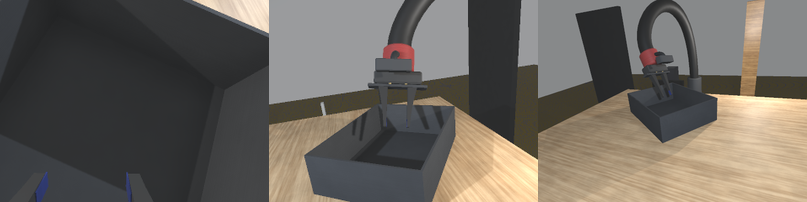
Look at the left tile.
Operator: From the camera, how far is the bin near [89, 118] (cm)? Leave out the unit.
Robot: 18.7
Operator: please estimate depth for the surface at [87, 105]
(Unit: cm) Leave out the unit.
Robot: 19.1
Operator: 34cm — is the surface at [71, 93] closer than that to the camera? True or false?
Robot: True.
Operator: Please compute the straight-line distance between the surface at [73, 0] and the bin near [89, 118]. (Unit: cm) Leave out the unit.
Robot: 11.5
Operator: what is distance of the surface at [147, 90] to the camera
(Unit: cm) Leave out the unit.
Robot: 21.4
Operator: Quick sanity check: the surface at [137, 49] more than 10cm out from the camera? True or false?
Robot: True.
